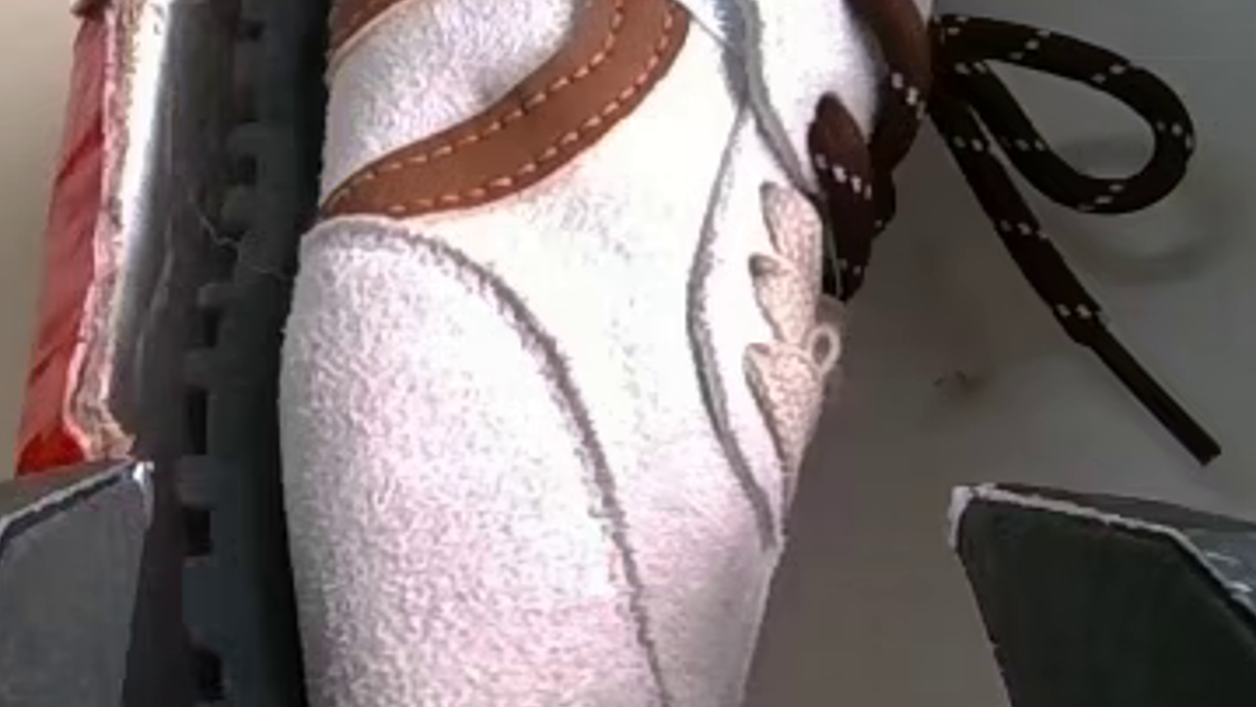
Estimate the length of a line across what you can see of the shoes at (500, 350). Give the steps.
Physical size ≈ 4.9 cm
Edges: (288, 320), (825, 396)
Size in the image = √((825 − 288)² + (396 − 320)²) = 542 px
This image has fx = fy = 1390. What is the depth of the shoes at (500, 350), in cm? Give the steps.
Distance from the camera = focal length × physical size ÷ size in the image = 1390 × 4.9 ÷ 542 = 12.6 cm
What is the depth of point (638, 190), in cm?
12.3
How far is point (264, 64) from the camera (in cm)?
14.0
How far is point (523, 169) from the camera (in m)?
0.123
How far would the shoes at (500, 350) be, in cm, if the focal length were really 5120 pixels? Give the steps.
Distance from the camera = focal length × physical size ÷ size in the image = 5120 × 4.9 ÷ 542 = 46.3 cm
